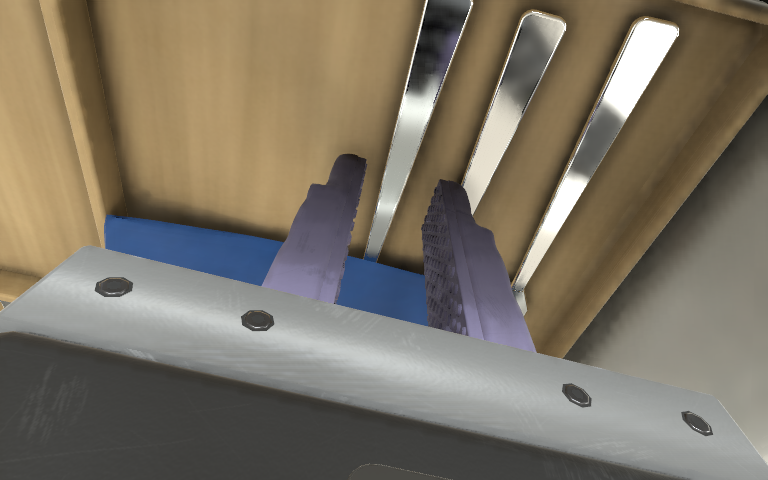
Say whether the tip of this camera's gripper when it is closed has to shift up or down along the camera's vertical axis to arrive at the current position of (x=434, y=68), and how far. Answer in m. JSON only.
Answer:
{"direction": "up", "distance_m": 0.043}

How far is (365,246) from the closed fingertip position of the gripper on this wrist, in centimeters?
5.2

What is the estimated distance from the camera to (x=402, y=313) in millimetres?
238

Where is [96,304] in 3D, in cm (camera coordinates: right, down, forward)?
(-3.9, 0.9, 6.3)

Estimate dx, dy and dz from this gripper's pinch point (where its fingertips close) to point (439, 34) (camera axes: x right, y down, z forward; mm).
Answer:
(14, -52, -27)

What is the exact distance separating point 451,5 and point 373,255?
0.115 metres

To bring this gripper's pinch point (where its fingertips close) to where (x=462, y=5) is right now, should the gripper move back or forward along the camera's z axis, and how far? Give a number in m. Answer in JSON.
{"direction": "back", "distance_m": 0.033}

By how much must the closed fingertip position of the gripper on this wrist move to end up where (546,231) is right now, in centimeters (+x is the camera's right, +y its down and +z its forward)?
(6.8, 1.4, 2.2)

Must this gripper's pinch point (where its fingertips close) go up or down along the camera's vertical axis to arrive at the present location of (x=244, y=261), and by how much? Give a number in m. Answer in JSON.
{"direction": "down", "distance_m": 0.028}

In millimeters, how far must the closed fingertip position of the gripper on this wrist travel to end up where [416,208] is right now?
30

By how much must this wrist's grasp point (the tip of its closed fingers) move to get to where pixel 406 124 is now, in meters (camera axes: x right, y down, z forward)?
(0.004, -0.027, -0.005)

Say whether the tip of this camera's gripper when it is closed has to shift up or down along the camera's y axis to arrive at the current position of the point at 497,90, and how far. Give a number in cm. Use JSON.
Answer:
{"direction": "up", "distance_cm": 3.7}

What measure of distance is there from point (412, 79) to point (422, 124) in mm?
18

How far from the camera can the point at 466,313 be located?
0.105m

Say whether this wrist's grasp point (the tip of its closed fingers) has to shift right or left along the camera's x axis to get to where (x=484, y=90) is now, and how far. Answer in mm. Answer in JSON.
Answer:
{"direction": "right", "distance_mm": 33}

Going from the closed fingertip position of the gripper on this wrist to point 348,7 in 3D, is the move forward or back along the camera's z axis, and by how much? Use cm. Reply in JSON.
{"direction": "back", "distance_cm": 2.4}

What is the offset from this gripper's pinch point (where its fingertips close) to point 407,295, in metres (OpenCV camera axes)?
(0.007, 0.045, 0.048)

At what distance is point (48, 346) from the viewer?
0.054m

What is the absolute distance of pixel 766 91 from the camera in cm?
14.9
